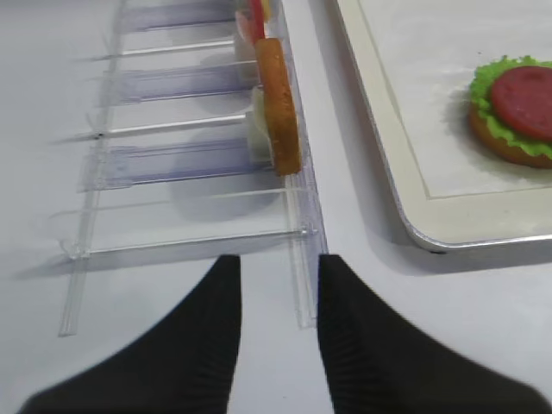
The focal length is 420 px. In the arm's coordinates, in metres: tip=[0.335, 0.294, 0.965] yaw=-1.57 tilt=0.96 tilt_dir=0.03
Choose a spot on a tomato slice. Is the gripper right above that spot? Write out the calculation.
Tomato slice: at (523, 90)
Going straight down, the gripper lands at: (288, 381)
Gap right in the picture ≈ 0.194 m
Gap up in the picture ≈ 0.210 m
Picture right, in the arm's axes = (cos(yaw), sin(yaw)) = (cos(-1.57), sin(-1.57)) = (0.001, -1.000)
Picture up, in the arm's axes = (-sin(yaw), cos(yaw)) = (1.000, 0.001)
Move = gap right * picture right + gap up * picture up = 0.194 * (0.001, -1.000) + 0.210 * (1.000, 0.001) = (0.210, -0.194) m
New position = tip + move = (0.335, 0.294) + (0.210, -0.194) = (0.545, 0.100) m
Distance to move = sqrt(0.210^2 + (-0.194)^2) = 0.286 m
Lined up (within 0.02 m)? 0.286 >= 0.02, so no
